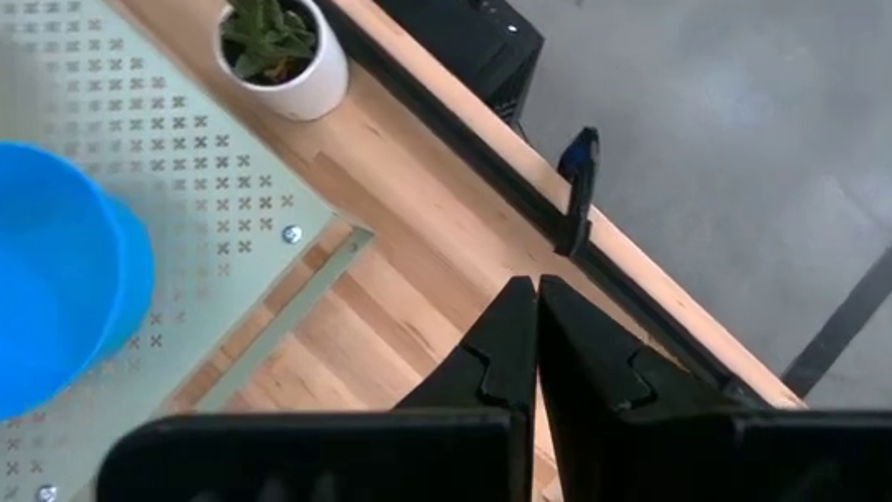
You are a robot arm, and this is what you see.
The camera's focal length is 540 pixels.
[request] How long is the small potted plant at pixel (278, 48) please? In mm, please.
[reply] From one end to the other, the small potted plant at pixel (278, 48) is roughly 101 mm.
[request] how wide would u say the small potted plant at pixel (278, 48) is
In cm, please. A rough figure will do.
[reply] The small potted plant at pixel (278, 48) has a width of 7 cm.
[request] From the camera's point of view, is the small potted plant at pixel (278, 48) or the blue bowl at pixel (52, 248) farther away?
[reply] Comparing the blue bowl at pixel (52, 248) with the small potted plant at pixel (278, 48), the object at greater depth is the small potted plant.
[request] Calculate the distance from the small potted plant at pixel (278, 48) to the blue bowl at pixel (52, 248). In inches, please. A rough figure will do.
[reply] Between the small potted plant at pixel (278, 48) and the blue bowl at pixel (52, 248), the distance is 7 in.
